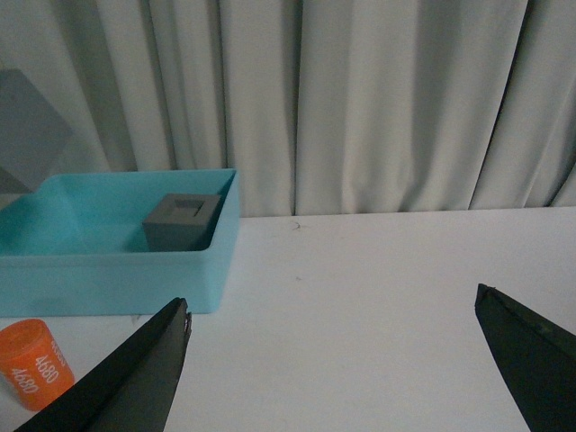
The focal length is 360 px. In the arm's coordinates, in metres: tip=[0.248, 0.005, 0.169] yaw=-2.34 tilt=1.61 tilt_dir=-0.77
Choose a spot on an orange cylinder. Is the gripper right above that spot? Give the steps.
Orange cylinder: pixel (34, 366)
Going straight down, the gripper lands: below the picture
Error right in the picture: about -0.244 m
Error up in the picture: about 0.145 m
Picture right, in the arm's axes = (cos(yaw), sin(yaw)) = (cos(-2.34), sin(-2.34)) = (-0.696, -0.718)
Picture up, in the arm's axes = (-sin(yaw), cos(yaw)) = (0.718, -0.696)
Move = error right * picture right + error up * picture up = -0.244 * (-0.696, -0.718) + 0.145 * (0.718, -0.696) = (0.274, 0.074) m
Target = tip + move = (0.248, 0.005) + (0.274, 0.074) = (0.522, 0.079) m
Length of the move = sqrt(0.274^2 + 0.074^2) = 0.284 m
Lined up (within 0.02 m)? 0.284 >= 0.02, so no
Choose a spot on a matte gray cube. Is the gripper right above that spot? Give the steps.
Matte gray cube: pixel (181, 224)
Going straight down, the gripper lands: below the picture
Error right in the picture: about -0.157 m
Error up in the picture: about 0.345 m
Picture right, in the arm's axes = (cos(yaw), sin(yaw)) = (cos(-2.34), sin(-2.34)) = (-0.696, -0.718)
Picture up, in the arm's axes = (-sin(yaw), cos(yaw)) = (0.718, -0.696)
Move = error right * picture right + error up * picture up = -0.157 * (-0.696, -0.718) + 0.345 * (0.718, -0.696) = (0.357, -0.127) m
Target = tip + move = (0.248, 0.005) + (0.357, -0.127) = (0.605, -0.122) m
Length of the move = sqrt(0.357^2 + (-0.127)^2) = 0.379 m
Lined up (within 0.02 m)? 0.379 >= 0.02, so no
